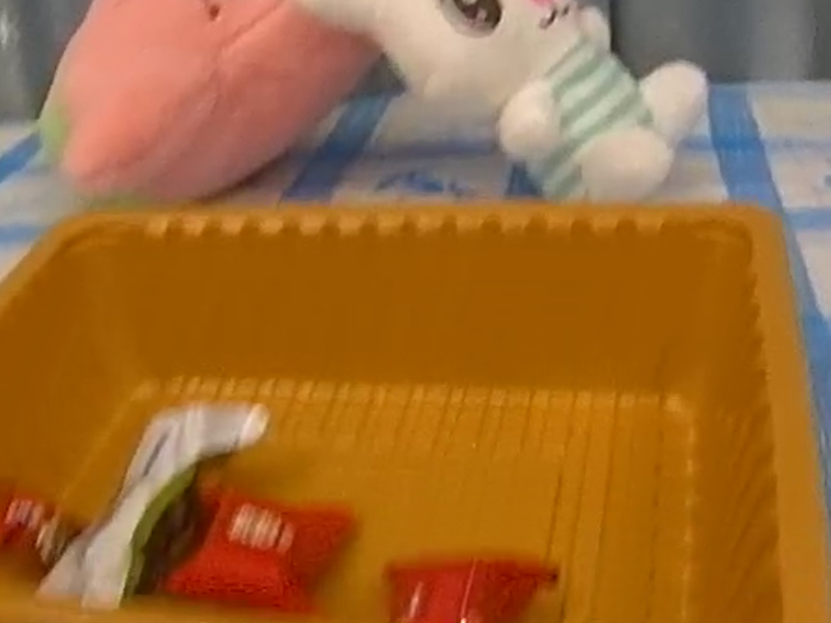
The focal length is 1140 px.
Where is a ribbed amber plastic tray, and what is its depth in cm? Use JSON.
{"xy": [587, 390], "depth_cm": 39.7}
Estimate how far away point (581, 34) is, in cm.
51.4
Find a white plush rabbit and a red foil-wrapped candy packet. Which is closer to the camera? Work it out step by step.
White plush rabbit: at (476, 20), depth ≈ 48.3 cm
Red foil-wrapped candy packet: at (469, 602), depth ≈ 29.3 cm
Compare the depths: 29.3 < 48.3
Closer: red foil-wrapped candy packet
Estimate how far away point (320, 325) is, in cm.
41.9
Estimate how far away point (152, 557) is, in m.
0.329
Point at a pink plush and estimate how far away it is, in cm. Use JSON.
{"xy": [190, 75], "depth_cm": 53.8}
